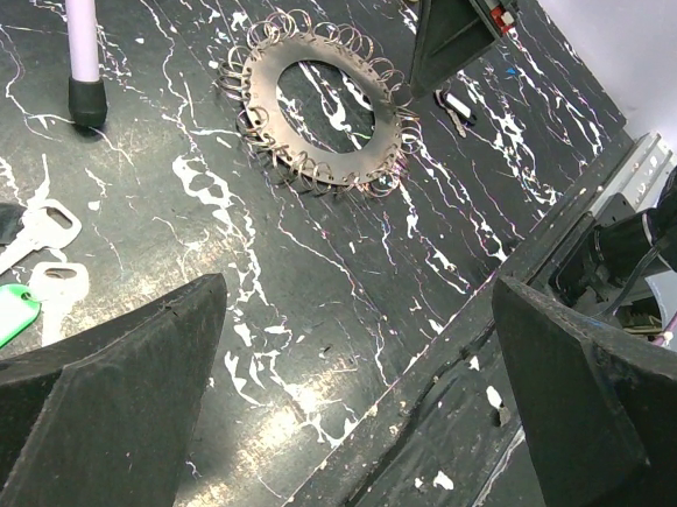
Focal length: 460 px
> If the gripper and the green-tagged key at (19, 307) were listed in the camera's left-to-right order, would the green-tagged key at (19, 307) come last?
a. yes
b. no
b
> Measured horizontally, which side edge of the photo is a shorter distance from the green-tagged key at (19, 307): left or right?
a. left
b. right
a
